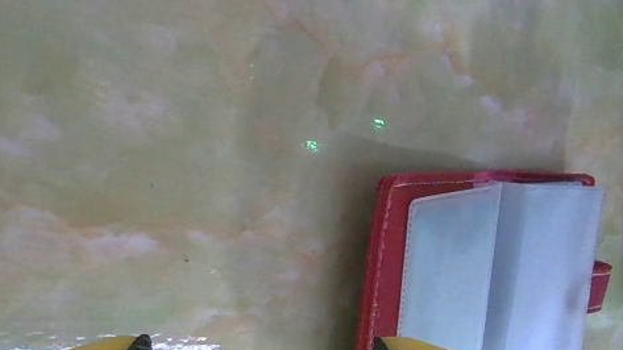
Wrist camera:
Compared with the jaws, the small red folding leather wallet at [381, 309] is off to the right.
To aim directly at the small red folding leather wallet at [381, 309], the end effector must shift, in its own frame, down.
